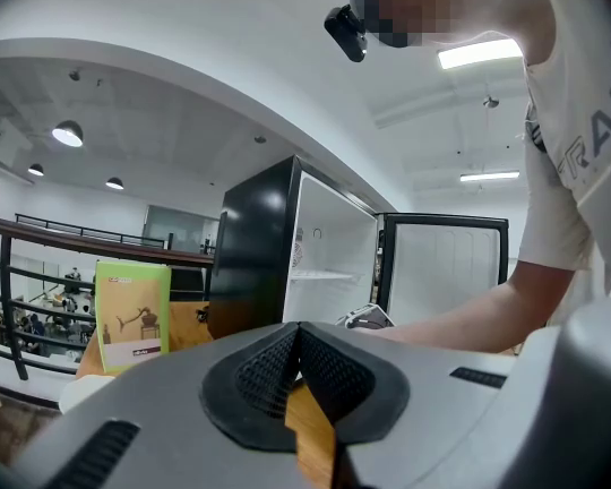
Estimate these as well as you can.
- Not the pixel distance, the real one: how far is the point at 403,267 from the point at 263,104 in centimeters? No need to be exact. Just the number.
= 144
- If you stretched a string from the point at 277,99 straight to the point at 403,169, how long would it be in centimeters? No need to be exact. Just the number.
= 362
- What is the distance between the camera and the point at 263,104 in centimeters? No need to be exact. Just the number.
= 107
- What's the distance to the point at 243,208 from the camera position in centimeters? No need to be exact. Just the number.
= 39
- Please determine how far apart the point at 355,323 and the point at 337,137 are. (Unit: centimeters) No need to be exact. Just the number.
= 203
